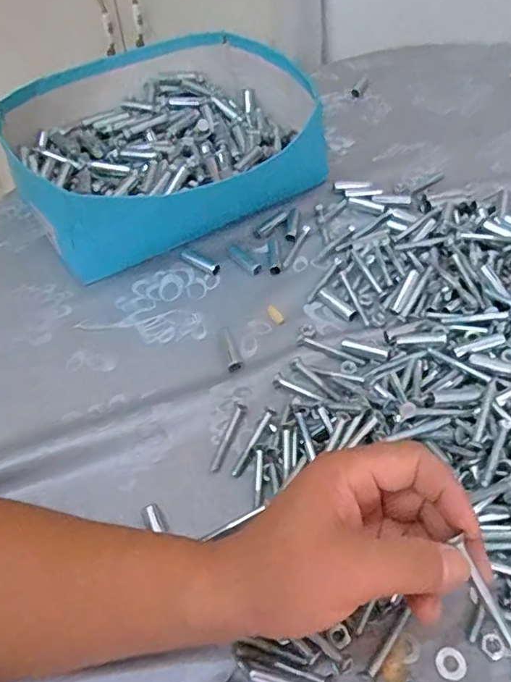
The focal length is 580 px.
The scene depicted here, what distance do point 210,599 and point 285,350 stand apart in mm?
229

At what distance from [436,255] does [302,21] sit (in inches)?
39.97

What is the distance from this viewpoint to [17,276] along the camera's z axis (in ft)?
1.78

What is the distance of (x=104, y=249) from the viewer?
0.52 metres

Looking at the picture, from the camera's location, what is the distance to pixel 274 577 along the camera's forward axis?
0.26 m

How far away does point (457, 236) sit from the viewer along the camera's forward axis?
51.5 centimetres

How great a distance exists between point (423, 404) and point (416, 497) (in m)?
0.12

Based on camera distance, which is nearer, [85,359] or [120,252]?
[85,359]

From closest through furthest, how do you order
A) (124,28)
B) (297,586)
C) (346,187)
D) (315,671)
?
(297,586) → (315,671) → (346,187) → (124,28)

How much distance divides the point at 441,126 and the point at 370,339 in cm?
35.0

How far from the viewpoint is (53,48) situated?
3.822 feet

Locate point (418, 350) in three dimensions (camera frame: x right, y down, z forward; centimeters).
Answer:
(12.8, 0.8, 45.1)

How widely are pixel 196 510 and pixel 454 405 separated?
193 mm

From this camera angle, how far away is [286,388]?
444mm

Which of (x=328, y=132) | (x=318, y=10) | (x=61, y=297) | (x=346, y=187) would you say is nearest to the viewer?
(x=61, y=297)

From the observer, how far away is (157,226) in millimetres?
510

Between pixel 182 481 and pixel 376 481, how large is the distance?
16.9cm

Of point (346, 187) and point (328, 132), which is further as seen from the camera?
point (328, 132)

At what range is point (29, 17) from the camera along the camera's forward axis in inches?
42.31

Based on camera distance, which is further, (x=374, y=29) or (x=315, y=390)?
(x=374, y=29)

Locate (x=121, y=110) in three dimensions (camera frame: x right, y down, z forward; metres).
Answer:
(-0.144, -0.249, 0.624)

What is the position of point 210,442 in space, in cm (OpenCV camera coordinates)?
(-3.2, 7.4, 42.0)

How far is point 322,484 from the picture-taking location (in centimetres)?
27.4
